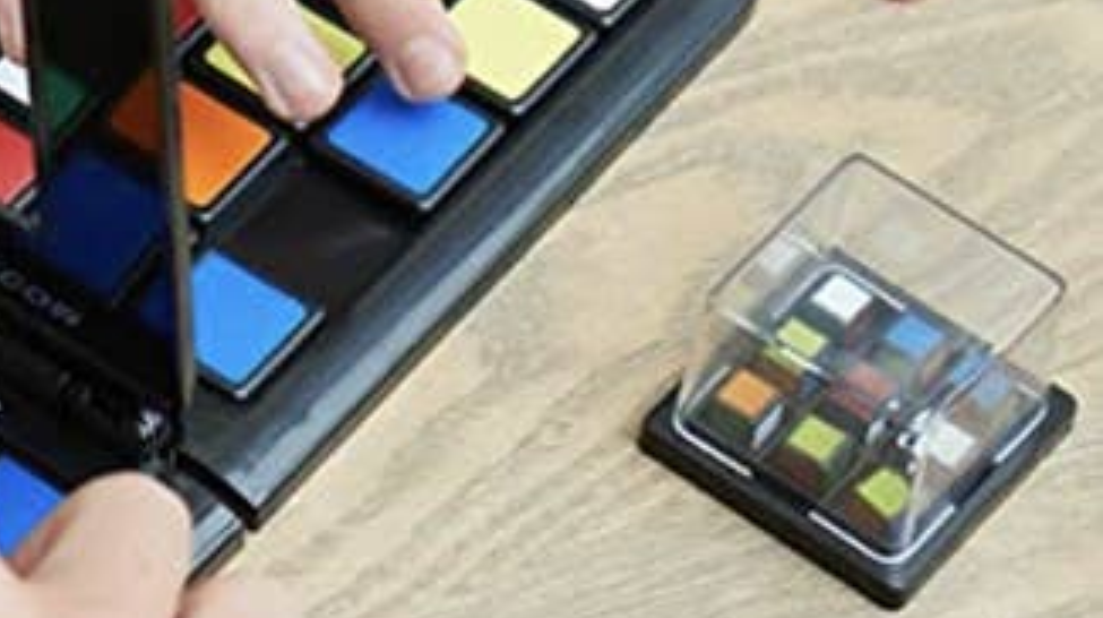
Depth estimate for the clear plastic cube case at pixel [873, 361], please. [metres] approx. 0.936 metres
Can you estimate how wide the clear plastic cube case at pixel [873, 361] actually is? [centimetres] approx. 5.0 centimetres
